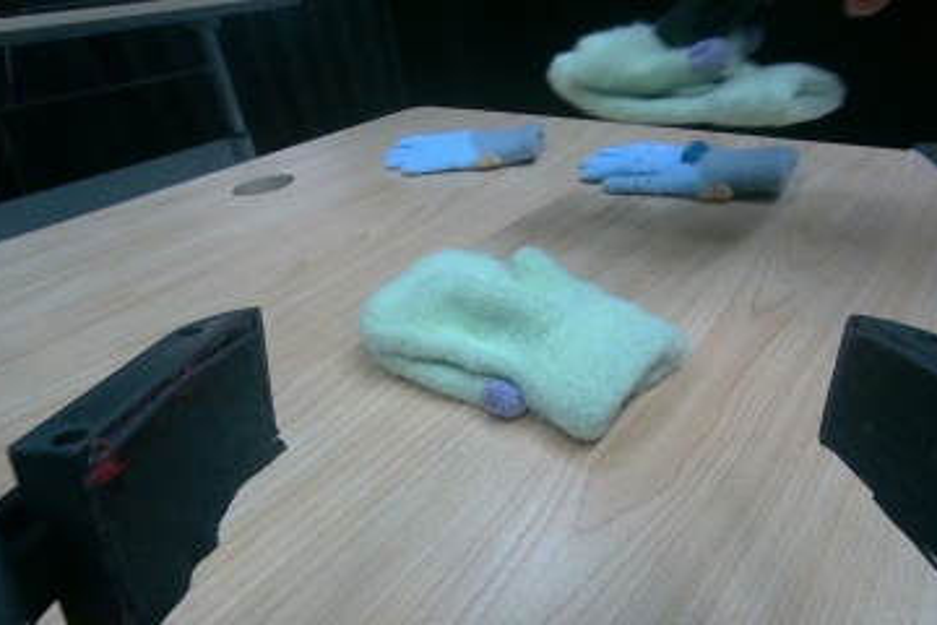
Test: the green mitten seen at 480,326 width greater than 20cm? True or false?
false
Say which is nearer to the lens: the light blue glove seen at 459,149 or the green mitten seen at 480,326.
the green mitten
